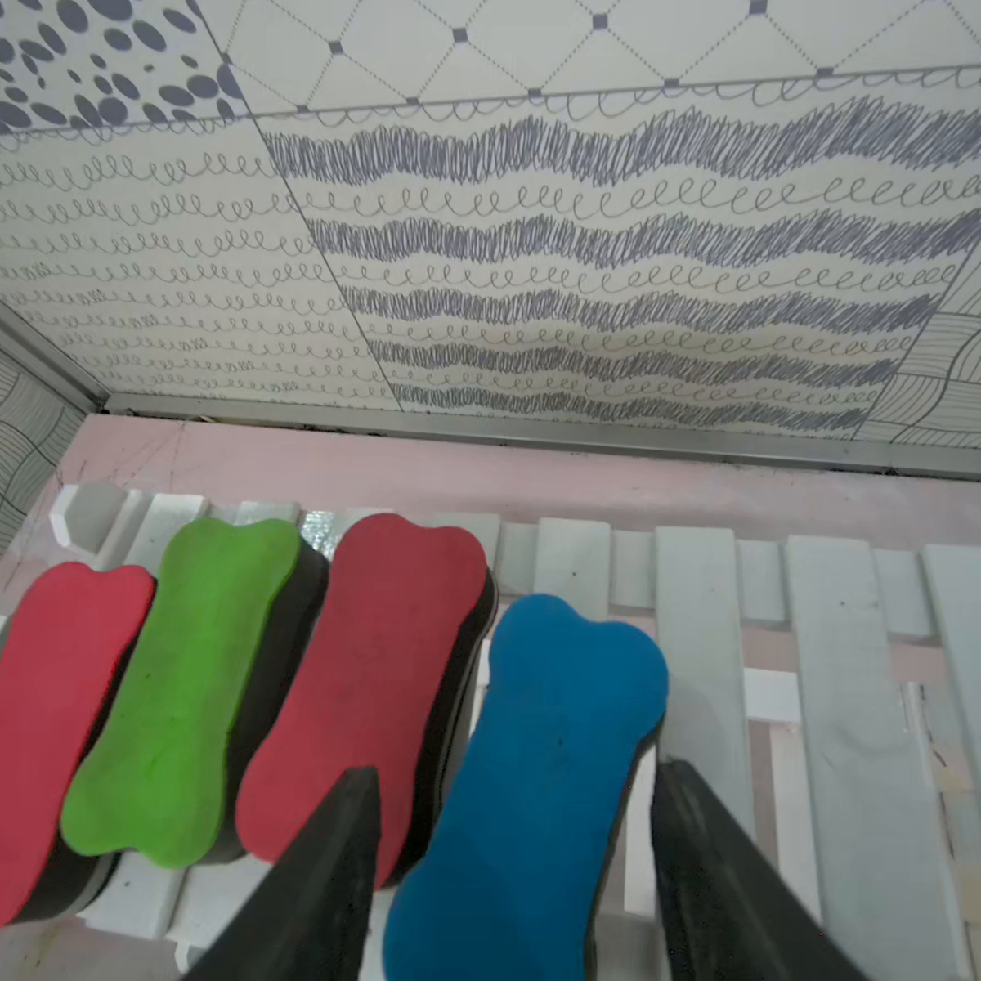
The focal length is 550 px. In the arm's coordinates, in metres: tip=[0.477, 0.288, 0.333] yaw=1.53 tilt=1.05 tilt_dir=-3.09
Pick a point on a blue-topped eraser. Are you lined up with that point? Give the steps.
Blue-topped eraser: at (493, 911)
Spot straight below the gripper: (519, 799)
Error right in the picture ≈ -0.005 m
Error up in the picture ≈ -0.016 m
Picture right, in the arm's axes = (cos(yaw), sin(yaw)) = (cos(1.53), sin(1.53)) = (0.041, 0.999)
Picture up, in the arm's axes = (-sin(yaw), cos(yaw)) = (-0.999, 0.041)
Move = error right · picture right + error up · picture up = -0.005 · (0.041, 0.999) + (-0.016) · (-0.999, 0.041) = (0.016, -0.006) m
Target = tip + move = (0.477, 0.288) + (0.016, -0.006) = (0.493, 0.282) m
Length of the move = √(0.016² + (-0.006)²) = 0.017 m
Lined up (within 0.02 m)? 0.017 < 0.02, so yes
